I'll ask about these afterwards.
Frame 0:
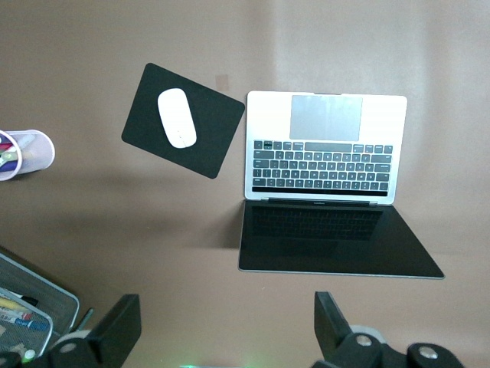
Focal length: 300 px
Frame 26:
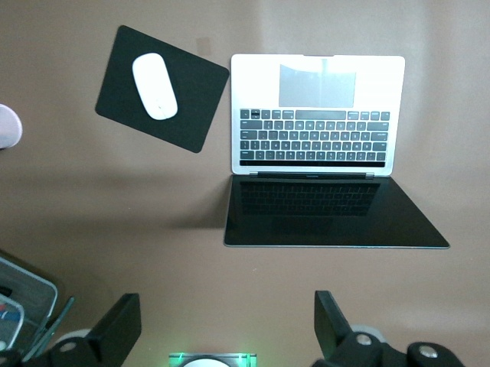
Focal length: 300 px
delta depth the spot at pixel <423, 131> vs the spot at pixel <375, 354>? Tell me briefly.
45.1 cm farther.
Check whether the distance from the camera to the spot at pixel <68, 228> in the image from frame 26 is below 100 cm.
yes
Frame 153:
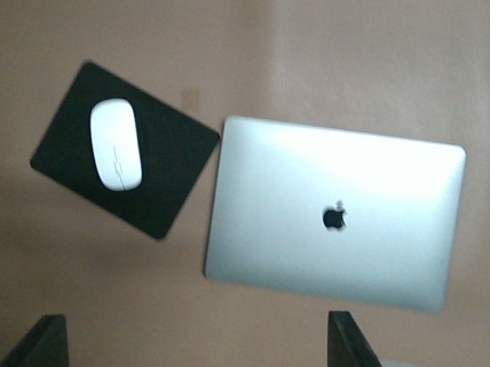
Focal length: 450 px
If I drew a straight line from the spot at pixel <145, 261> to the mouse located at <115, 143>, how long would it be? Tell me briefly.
I get 16.0 cm.
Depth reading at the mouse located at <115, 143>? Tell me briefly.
55.0 cm.
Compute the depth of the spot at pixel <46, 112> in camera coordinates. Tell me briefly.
Roughly 57.0 cm from the viewpoint.
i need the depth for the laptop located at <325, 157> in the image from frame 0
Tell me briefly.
It's 58.5 cm away.
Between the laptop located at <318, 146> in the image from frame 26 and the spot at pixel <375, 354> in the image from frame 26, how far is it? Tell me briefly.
That's roughly 48.0 cm.
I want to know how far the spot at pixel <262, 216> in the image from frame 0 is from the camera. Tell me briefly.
I'd estimate 55.6 cm.
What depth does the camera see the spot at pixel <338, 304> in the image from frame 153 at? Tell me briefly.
Roughly 58.6 cm.
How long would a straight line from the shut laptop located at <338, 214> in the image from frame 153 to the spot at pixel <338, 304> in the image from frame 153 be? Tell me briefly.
The distance is about 11.8 cm.
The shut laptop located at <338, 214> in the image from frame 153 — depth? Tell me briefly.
Its depth is about 57.0 cm.
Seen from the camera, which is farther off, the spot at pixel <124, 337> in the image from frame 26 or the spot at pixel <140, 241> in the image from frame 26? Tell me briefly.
The spot at pixel <140, 241> in the image from frame 26 is the more distant one.
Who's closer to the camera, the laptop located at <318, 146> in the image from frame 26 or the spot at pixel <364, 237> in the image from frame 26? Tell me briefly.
The spot at pixel <364, 237> in the image from frame 26 is in front.
